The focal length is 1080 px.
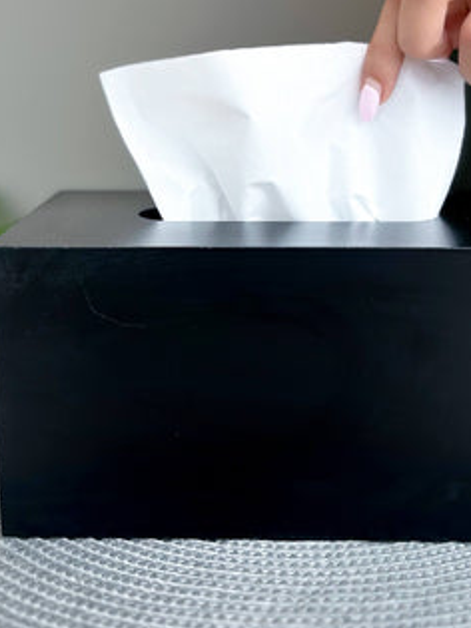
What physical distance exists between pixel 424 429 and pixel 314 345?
7 centimetres

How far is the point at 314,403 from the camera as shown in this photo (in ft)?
1.78

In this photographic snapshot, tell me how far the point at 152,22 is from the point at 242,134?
1.20 metres

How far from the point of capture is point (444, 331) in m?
0.53

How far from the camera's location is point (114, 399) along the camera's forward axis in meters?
0.55

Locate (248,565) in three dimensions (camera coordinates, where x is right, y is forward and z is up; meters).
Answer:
(0.01, 0.54, -0.12)

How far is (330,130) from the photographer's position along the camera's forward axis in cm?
56

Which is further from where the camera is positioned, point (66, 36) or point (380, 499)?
point (66, 36)

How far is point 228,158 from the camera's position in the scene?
1.86 ft

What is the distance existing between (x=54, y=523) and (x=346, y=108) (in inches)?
10.3

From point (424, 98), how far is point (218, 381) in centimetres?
18

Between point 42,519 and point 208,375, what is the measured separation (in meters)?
0.11

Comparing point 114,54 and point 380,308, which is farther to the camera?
point 114,54

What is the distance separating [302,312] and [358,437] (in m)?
0.07

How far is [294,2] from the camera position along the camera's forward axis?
166cm

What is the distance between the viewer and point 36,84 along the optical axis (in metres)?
1.73

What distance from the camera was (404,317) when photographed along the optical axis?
527 millimetres

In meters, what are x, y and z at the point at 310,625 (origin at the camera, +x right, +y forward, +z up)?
(0.03, 0.48, -0.13)

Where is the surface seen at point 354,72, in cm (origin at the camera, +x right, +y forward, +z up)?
(6, 56, 13)

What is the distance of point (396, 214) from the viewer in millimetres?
585
